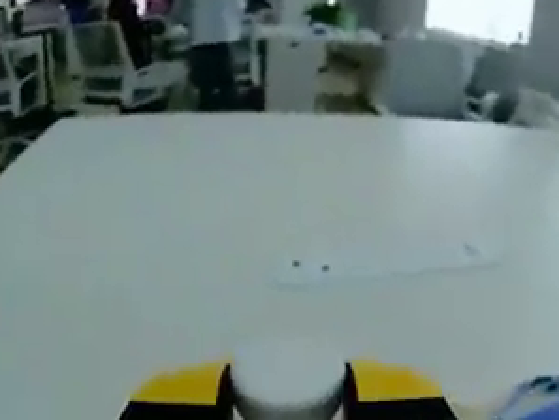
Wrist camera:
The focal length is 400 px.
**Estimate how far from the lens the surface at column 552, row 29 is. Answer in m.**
2.275m.

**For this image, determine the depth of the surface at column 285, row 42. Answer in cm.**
290.1cm.

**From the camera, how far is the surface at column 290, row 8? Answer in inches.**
204.9in.

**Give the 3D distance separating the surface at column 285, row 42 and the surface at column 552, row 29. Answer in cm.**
213.0cm.

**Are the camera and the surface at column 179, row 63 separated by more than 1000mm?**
Yep.

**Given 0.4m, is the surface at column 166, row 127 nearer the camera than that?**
Nope.

